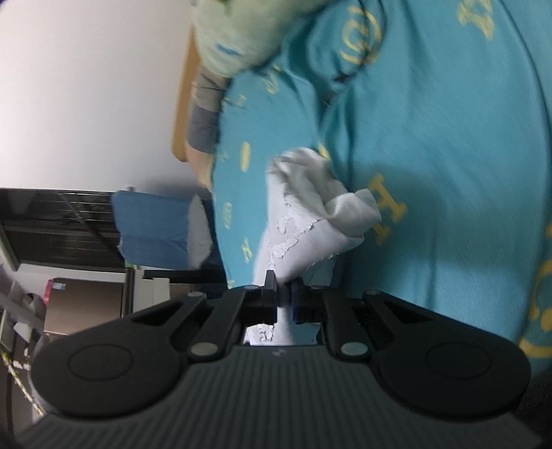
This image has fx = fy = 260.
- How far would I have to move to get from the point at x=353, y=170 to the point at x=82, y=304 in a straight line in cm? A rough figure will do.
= 236
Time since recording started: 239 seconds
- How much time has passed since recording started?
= 239 seconds have passed since recording started.
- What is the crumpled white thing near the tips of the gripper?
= A piece of cloth
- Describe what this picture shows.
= A black gripper is at a crumpled white cloth on a bed covered with a teal sheet with yellow markings, in a room that appears tilted.
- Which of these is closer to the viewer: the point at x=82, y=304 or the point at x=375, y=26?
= point at x=375, y=26
